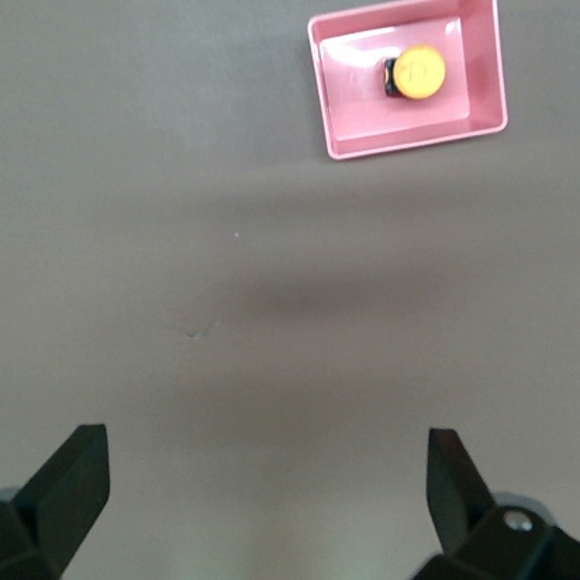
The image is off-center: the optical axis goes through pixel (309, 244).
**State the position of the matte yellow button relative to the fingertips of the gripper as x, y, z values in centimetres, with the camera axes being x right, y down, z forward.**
(9.4, -19.1, 24.4)

